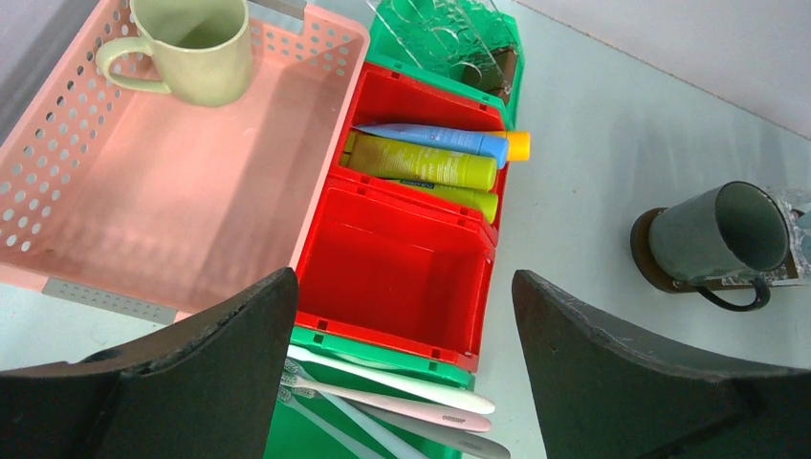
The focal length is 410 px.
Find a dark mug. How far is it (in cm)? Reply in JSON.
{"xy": [719, 234], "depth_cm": 37.5}
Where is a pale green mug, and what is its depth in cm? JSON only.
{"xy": [195, 31], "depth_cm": 40.3}
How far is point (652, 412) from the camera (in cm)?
6.5
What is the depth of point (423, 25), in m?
0.387
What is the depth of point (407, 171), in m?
0.375
